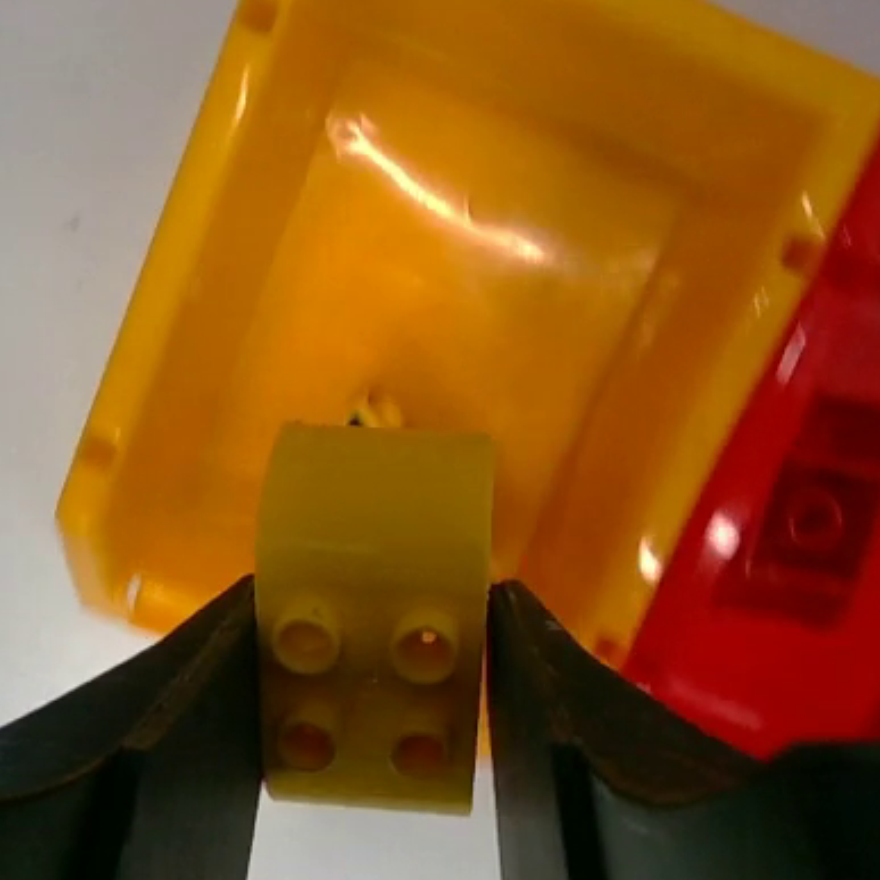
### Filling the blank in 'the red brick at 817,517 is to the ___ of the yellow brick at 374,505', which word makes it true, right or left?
right

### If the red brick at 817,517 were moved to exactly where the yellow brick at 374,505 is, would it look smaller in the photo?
no

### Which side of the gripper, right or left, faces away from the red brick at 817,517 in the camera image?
left

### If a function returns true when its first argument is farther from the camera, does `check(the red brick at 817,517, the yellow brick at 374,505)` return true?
yes

